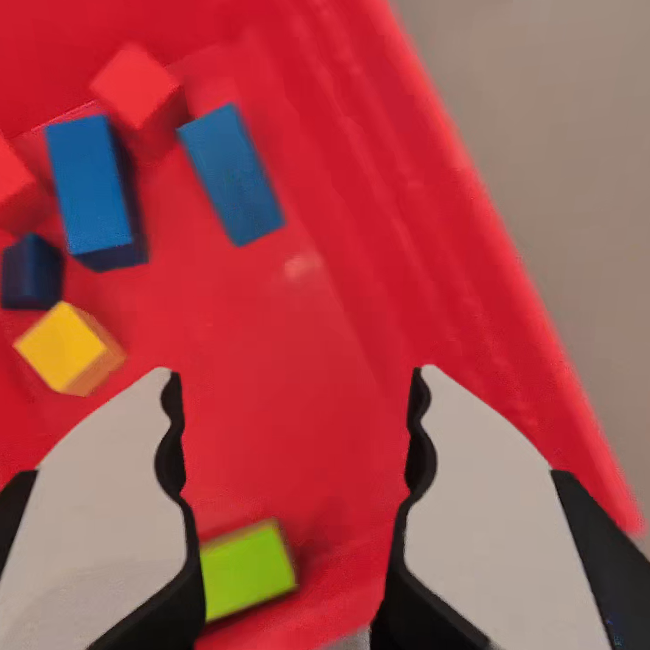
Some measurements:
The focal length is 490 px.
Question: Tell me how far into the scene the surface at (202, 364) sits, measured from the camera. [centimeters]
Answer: approx. 24.7 cm

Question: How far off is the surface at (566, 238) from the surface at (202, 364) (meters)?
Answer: approx. 0.198 m

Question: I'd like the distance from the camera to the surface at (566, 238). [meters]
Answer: approx. 0.271 m

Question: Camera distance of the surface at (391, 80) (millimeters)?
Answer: approx. 177 mm

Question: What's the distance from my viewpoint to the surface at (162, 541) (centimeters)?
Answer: approx. 7.0 cm

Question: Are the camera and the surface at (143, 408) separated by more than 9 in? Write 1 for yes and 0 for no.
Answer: 0

